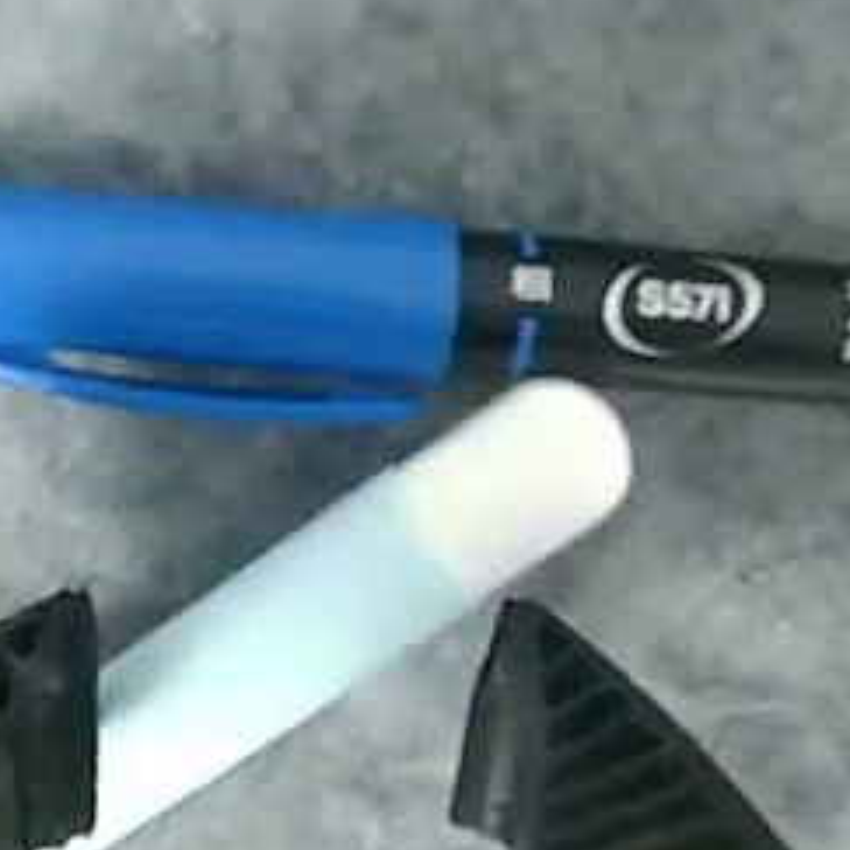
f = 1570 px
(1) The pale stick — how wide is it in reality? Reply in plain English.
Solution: Looks like 1.3 centimetres.
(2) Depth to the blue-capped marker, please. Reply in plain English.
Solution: It's 11.9 centimetres away.
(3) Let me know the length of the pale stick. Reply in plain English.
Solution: 5.1 centimetres, roughly.
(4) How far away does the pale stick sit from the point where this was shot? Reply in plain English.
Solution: 12.1 centimetres or so.
